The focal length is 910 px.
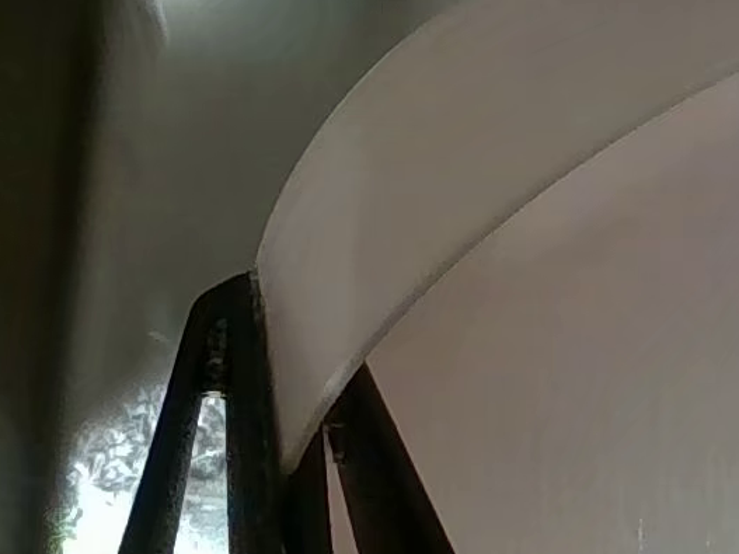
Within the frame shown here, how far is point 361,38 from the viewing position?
0.368m

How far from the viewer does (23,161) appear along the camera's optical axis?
260mm

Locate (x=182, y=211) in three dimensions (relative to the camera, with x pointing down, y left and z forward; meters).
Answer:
(-0.026, 0.074, 0.355)

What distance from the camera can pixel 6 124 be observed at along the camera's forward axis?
0.802 feet

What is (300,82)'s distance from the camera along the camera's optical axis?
0.363 meters

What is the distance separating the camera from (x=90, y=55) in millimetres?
320

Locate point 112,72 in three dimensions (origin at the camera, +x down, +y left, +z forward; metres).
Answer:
(-0.078, 0.097, 0.341)

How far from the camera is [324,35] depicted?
36.5 centimetres

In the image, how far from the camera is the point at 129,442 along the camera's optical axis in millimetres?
341

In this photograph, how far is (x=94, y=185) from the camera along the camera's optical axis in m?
0.335

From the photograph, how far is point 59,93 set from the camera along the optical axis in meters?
0.290

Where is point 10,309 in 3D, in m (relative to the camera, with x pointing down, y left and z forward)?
(0.009, 0.106, 0.256)
